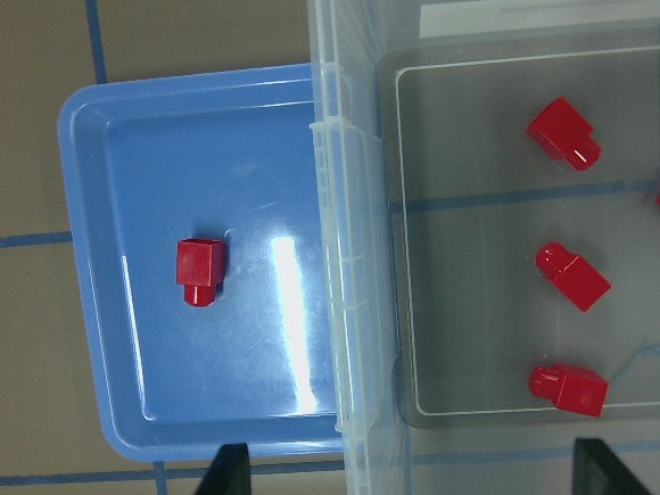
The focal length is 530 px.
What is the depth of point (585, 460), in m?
0.14
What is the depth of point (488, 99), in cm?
44.4
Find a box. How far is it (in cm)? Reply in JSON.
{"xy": [484, 56], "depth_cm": 44.0}
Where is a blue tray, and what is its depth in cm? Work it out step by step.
Position in the image: (175, 158)
Endpoints: (182, 77), (212, 453)
Size in pixels = √((212 - 182)² + (453 - 77)²) = 377 px
True size ≈ 33.7 cm
Distance from the camera = focal length · true size / size in pixels = 530 · 33.7 / 377 = 47.4 cm
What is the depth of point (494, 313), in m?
0.47
